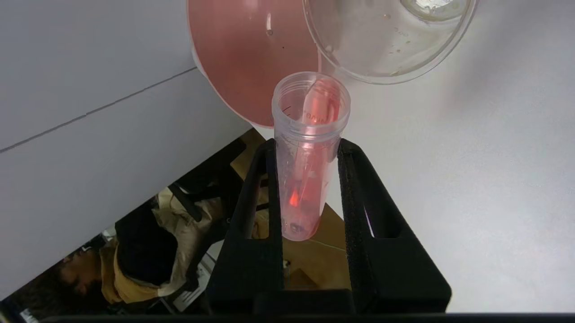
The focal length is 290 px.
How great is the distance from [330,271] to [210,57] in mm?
2308

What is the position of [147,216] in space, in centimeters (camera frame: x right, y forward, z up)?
(-52.8, 110.9, -21.8)

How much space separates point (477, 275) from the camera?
1.016ft

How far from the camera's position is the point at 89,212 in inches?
21.00

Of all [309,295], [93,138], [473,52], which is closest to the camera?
[309,295]

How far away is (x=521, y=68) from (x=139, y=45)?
369mm

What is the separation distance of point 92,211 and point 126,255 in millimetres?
641

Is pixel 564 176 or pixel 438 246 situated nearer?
pixel 564 176

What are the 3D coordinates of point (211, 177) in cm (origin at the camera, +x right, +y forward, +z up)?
(-27.7, 109.9, -6.9)

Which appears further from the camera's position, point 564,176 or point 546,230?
point 546,230

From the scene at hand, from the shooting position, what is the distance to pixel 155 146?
0.549 metres

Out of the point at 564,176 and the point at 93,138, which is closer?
the point at 564,176

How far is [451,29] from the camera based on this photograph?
0.209 m

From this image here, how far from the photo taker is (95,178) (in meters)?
0.468

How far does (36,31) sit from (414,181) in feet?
1.227

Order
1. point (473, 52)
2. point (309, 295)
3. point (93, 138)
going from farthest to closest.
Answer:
point (93, 138) → point (473, 52) → point (309, 295)

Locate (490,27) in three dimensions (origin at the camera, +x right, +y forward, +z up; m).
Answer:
(0.139, 0.193, 0.089)

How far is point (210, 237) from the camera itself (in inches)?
47.34

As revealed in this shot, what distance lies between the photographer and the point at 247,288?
0.068 m

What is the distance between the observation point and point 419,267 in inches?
2.75

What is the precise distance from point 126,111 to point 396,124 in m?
0.356

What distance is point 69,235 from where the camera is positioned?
535mm

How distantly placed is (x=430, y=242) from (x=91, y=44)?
0.422m
